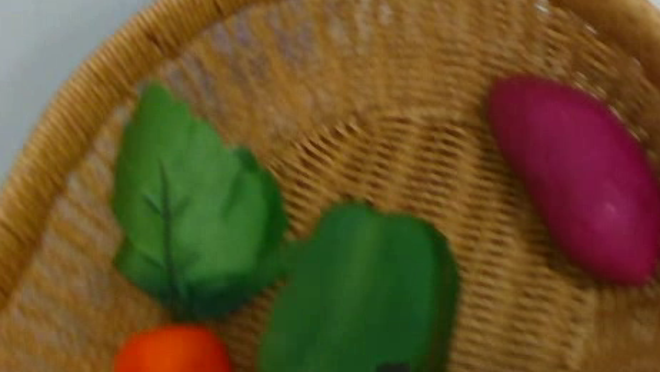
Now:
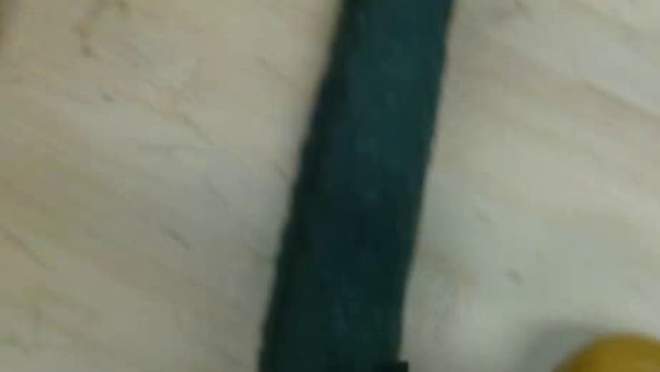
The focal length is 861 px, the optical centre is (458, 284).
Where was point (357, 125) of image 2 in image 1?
out of view
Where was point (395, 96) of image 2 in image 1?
out of view
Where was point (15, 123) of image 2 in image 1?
out of view
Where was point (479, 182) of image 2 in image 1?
out of view
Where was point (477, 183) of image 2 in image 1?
out of view
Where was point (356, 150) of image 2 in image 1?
out of view
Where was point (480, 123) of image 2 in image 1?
out of view
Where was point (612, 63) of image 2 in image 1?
out of view
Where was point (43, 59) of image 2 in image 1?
out of view
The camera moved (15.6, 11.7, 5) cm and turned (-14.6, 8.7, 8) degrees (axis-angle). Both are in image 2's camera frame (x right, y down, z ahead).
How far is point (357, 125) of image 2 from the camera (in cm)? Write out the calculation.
Same point in image 1: out of view, so can't triangulate
Depth by eye ≈ 23.9 cm
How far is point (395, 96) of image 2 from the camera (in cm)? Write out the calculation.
Same point in image 1: out of view, so can't triangulate
Depth by eye ≈ 24.3 cm
